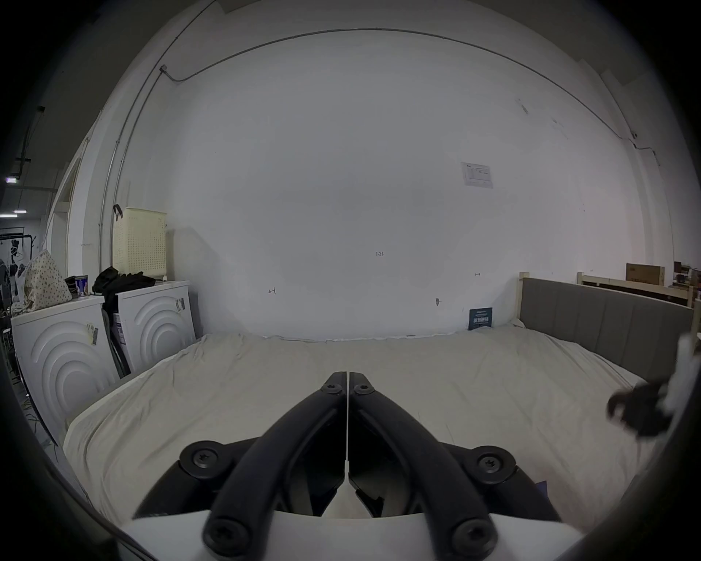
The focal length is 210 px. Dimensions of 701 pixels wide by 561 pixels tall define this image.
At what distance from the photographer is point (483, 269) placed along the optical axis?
112.2cm

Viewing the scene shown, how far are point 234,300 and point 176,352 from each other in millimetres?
525

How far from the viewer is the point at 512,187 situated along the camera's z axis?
1.052m

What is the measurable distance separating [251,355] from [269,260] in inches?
22.35

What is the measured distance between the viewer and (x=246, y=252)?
1.185 meters

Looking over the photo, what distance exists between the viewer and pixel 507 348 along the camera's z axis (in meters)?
0.758

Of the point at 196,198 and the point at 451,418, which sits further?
the point at 196,198

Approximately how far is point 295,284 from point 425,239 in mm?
796

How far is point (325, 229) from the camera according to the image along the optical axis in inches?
45.10

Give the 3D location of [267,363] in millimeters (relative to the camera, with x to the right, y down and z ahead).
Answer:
(-352, 346, 787)

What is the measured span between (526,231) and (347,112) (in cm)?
144.7

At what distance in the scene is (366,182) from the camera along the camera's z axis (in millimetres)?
1107

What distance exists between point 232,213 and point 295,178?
47.2 centimetres

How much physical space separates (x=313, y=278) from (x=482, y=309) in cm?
106.6

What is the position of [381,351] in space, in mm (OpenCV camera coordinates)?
(142, 325, 925)

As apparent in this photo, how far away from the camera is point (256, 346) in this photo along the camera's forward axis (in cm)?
96.5

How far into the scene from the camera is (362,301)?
1174 mm

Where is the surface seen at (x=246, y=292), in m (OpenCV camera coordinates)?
(-0.659, 0.067, 1.210)

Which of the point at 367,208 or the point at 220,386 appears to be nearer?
the point at 220,386

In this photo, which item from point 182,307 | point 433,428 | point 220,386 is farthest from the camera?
point 182,307

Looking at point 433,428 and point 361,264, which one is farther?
point 361,264

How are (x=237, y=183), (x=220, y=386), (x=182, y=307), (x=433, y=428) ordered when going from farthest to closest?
(x=237, y=183) → (x=182, y=307) → (x=220, y=386) → (x=433, y=428)

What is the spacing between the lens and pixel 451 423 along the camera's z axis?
416 millimetres
